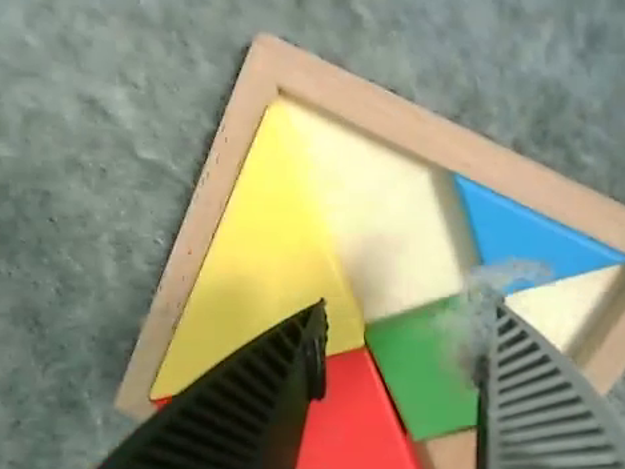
| point column 283, row 411 range from camera (centimetres) | 11 |
| camera-to-point column 177, row 409 distance (centimetres) | 10 |
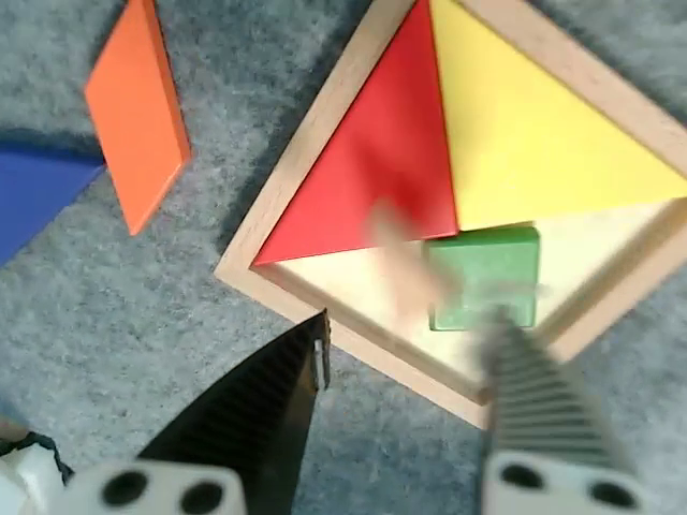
| point column 584, row 317 range from camera (centimetres) | 17 |
| camera-to-point column 611, row 267 distance (centimetres) | 16 |
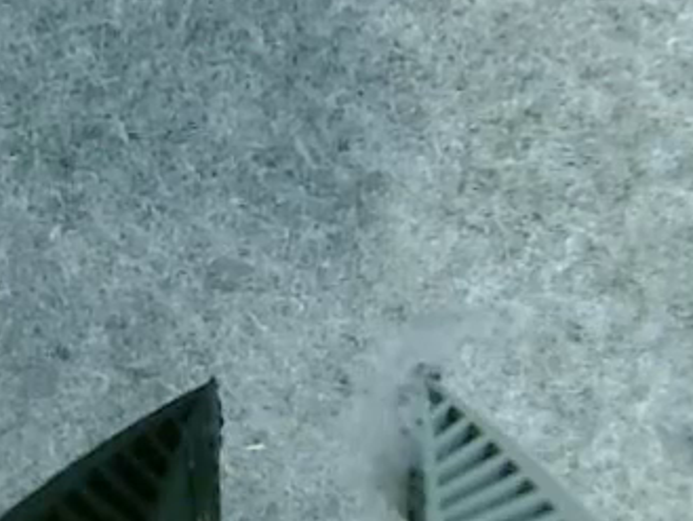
| point column 506, row 49 range from camera (centimetres) | 16 |
| camera-to-point column 413, row 152 distance (centimetres) | 16 |
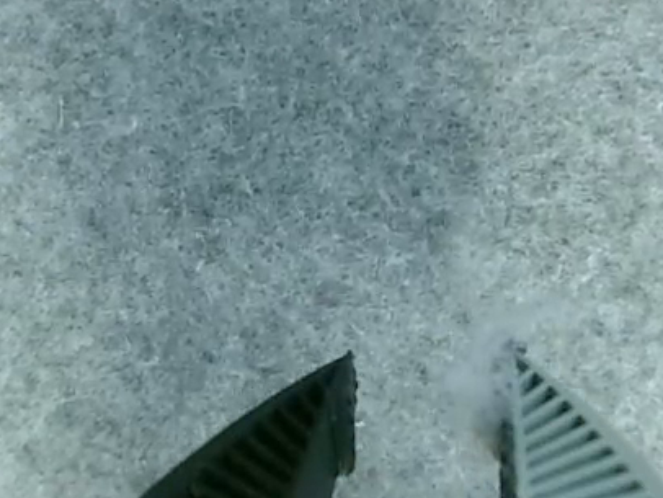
| point column 394, row 284 range from camera (centimetres) | 16 |
| camera-to-point column 231, row 188 distance (centimetres) | 17 |
